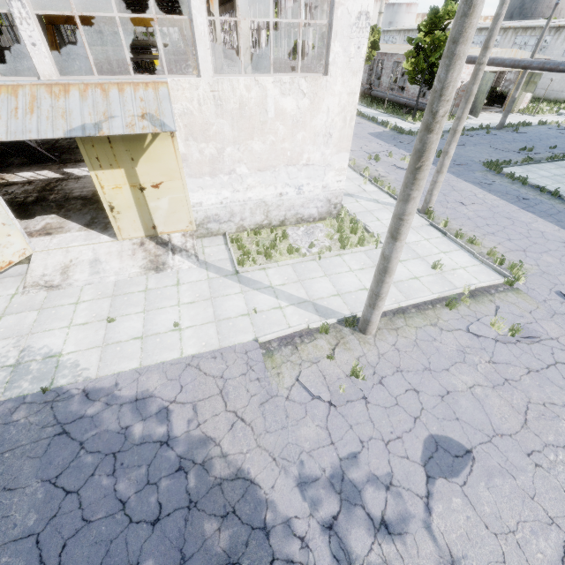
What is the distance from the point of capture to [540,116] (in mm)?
31766

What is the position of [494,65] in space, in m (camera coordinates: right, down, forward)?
(16.56, -16.90, 22.03)

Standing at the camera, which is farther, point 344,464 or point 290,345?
point 290,345

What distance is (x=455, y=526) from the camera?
4.88m

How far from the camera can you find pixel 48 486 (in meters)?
5.21

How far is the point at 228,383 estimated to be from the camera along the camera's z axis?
6816 mm

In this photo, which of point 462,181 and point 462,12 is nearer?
point 462,12

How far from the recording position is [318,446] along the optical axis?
5.80 meters

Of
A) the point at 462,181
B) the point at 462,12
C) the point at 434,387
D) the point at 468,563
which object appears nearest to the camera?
the point at 462,12

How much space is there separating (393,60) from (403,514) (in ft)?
153

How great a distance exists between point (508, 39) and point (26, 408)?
6720 cm

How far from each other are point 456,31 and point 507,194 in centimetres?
1528

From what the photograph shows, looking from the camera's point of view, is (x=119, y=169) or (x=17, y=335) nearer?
(x=17, y=335)

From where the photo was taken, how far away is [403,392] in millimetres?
6711

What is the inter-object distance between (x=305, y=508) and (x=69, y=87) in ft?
37.0

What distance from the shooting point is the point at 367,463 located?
559 centimetres

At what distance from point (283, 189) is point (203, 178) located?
3148 millimetres

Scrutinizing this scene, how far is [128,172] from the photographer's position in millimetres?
9352

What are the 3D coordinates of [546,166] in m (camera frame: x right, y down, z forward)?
(17.84, -7.83, 19.06)

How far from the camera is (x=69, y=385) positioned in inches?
265

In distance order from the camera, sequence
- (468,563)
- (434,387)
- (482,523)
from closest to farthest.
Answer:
1. (468,563)
2. (482,523)
3. (434,387)

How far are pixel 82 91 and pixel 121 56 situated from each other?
1272 inches

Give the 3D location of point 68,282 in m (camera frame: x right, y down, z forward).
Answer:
(-7.14, -0.01, 9.42)
